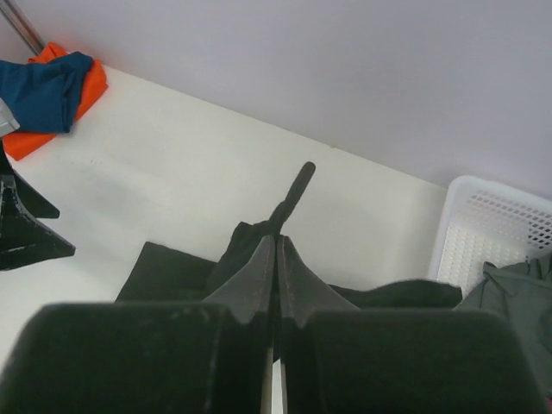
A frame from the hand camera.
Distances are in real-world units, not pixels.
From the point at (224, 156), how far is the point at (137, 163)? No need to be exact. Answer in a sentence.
The 3D distance between the point at (224, 156) and the point at (137, 163) comes to 17 cm.
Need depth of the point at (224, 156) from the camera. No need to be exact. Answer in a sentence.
The point at (224, 156) appears at a camera distance of 68 cm.
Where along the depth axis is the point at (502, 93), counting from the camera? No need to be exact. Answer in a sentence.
From where the picture was taken, the point at (502, 93) is about 44 cm away.
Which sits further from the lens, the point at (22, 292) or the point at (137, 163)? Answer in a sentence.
Between the point at (22, 292) and the point at (137, 163), the one that lies farther from the camera is the point at (137, 163).
